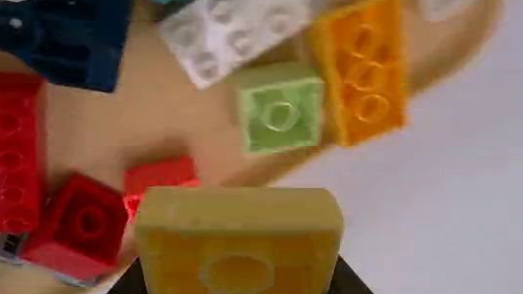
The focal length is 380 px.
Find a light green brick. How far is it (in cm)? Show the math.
Location: (279, 107)
Edge pixels: (271, 65), (288, 149)
Size in the image = sqrt((288 - 271)^2 + (149 - 65)^2) = 86 px
Actual size ≈ 3.7 cm
Distance = focal length * actual size / size in the image = 380 * 3.7 / 86 = 16.3 cm
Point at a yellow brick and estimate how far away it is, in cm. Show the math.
Location: (241, 262)
Edge pixels: (142, 268), (333, 268)
Size in the image = 333 - 142 = 191 px
Actual size ≈ 3.4 cm
Distance = focal length * actual size / size in the image = 380 * 3.4 / 191 = 6.8 cm
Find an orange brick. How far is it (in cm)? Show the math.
Location: (364, 71)
Edge pixels: (324, 77), (404, 62)
Size in the image = sqrt((404 - 324)^2 + (77 - 62)^2) = 81 px
Actual size ≈ 3.5 cm
Distance = focal length * actual size / size in the image = 380 * 3.5 / 81 = 16.4 cm
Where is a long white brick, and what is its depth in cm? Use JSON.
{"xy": [256, 7], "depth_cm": 14.6}
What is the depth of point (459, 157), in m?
0.24
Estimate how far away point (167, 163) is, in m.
0.18
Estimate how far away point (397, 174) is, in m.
0.23
